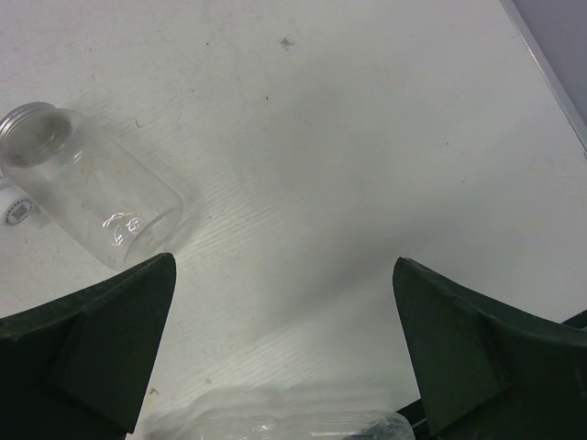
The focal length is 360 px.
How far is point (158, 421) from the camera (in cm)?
29.1
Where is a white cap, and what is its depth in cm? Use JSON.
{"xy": [15, 203], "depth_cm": 26.4}
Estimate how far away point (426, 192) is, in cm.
29.8
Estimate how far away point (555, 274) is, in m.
0.294
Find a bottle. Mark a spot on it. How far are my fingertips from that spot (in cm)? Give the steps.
Where the fingertips would meet: pixel (284, 264), depth ~ 14.9 cm
Bottle: pixel (94, 190), depth ~ 28.5 cm
Ahead = object depth - fingertip depth = 28.5 - 14.9 = 13.6 cm
Right of the fingertips ~ -15.3 cm
Down from the fingertips ~ -4.1 cm
Total distance = sqrt(ahead**2 + right**2 + down**2) = sqrt(13.6**2 + (-15.3)**2 + (-4.1)**2) = 20.9 cm
